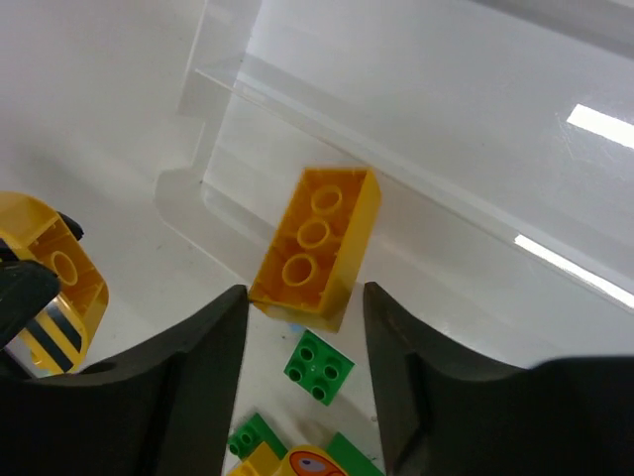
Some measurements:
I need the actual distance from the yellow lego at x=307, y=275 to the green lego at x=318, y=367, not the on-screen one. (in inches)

approximately 3.2 inches

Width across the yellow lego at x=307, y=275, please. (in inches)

approximately 1.4 inches

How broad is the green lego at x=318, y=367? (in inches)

approximately 1.2 inches

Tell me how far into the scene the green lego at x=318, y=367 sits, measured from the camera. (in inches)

approximately 8.2 inches

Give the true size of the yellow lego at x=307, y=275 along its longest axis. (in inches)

approximately 2.5 inches

